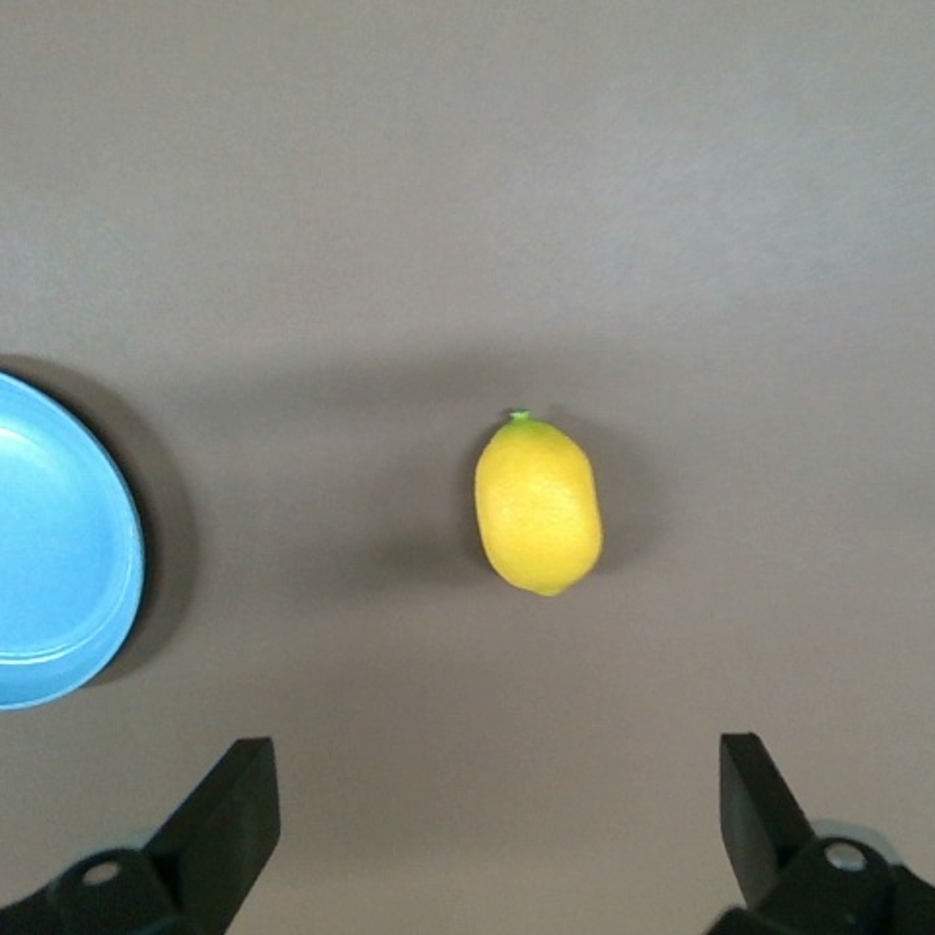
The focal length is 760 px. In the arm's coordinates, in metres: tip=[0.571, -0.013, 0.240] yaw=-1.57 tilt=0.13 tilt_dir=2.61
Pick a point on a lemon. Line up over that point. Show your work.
Lemon: pixel (538, 517)
Spot straight below the gripper: (547, 509)
Gap right in the image: about -0.005 m
Gap up in the image: about -0.004 m
Image right, in the arm's axes = (cos(yaw), sin(yaw)) = (cos(-1.57), sin(-1.57)) = (0.001, -1.000)
Image up, in the arm's axes = (-sin(yaw), cos(yaw)) = (1.000, 0.001)
Move = gap right * image right + gap up * image up = -0.005 * (0.001, -1.000) + (-0.004) * (1.000, 0.001) = (-0.004, 0.005) m
Goal = tip + move = (0.571, -0.013) + (-0.004, 0.005) = (0.567, -0.008) m
Length of the move = sqrt((-0.004)^2 + 0.005^2) = 0.006 m
Lined up already (within 0.02 m)? 0.006 < 0.02, so yes
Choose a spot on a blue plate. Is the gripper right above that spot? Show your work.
Blue plate: pixel (32, 534)
Spot straight below the gripper: (547, 509)
Gap right in the image: about -0.290 m
Gap up in the image: about -0.028 m
Image right, in the arm's axes = (cos(yaw), sin(yaw)) = (cos(-1.57), sin(-1.57)) = (0.001, -1.000)
Image up, in the arm's axes = (-sin(yaw), cos(yaw)) = (1.000, 0.001)
Move = gap right * image right + gap up * image up = -0.290 * (0.001, -1.000) + (-0.028) * (1.000, 0.001) = (-0.028, 0.290) m
Goal = tip + move = (0.571, -0.013) + (-0.028, 0.290) = (0.543, 0.277) m
Length of the move = sqrt((-0.028)^2 + 0.290^2) = 0.291 m
Lined up (within 0.02 m)? 0.291 >= 0.02, so no
